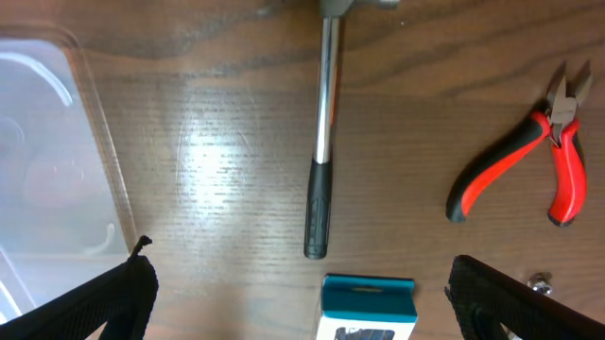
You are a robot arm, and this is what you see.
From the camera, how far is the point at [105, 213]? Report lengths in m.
~0.218m

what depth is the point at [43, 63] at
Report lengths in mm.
~168mm

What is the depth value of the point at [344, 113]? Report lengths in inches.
~7.1in

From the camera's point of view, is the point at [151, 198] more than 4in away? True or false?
True

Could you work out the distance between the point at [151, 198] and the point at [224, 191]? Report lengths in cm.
~5.2cm

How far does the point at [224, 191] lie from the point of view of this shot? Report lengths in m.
~0.208m

